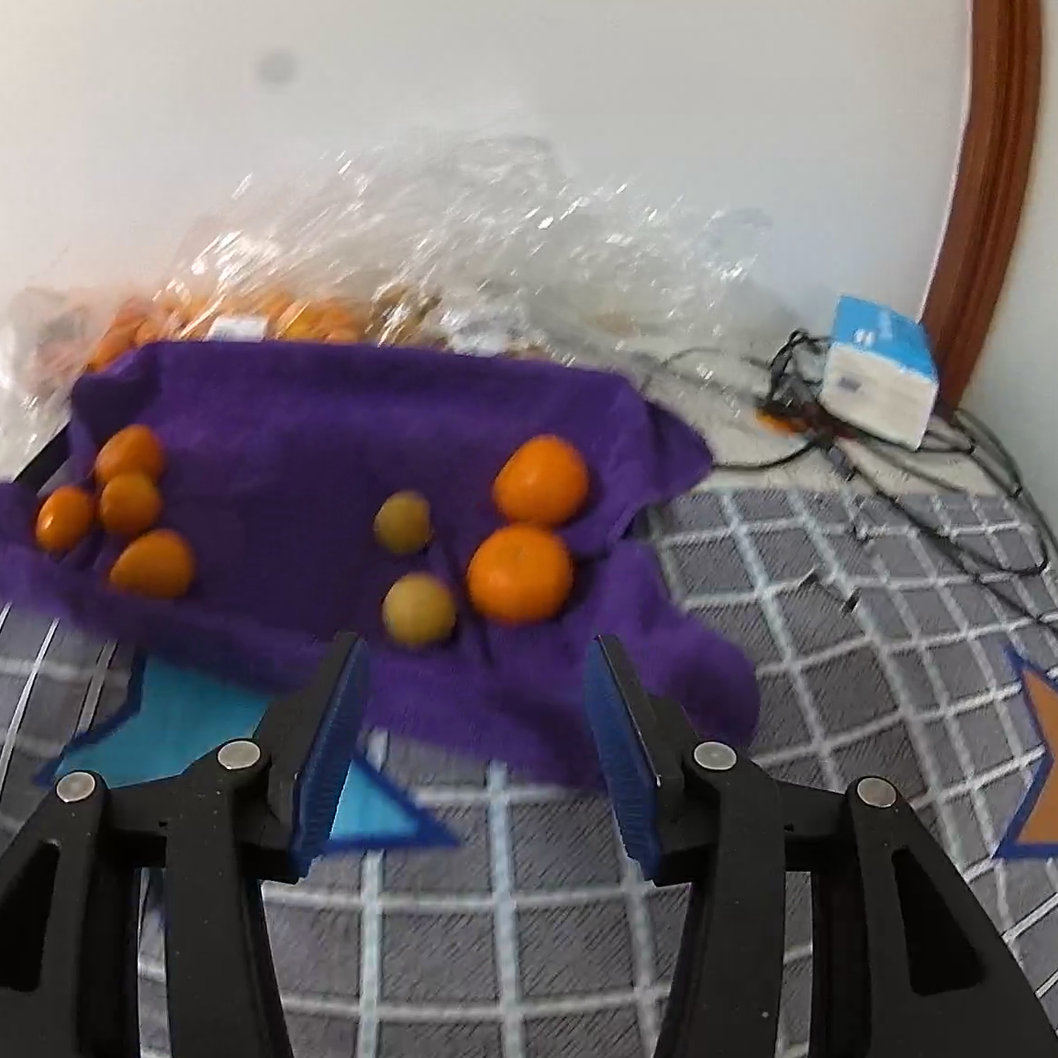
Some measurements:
Is the purple towel seen at (289, 444) neither left of the centre nor in the exact middle of the photo? -> no
Ignoring the half of the frame that the white-and-blue box seen at (880, 382) is in, which half remains to look at, left or right? -> left
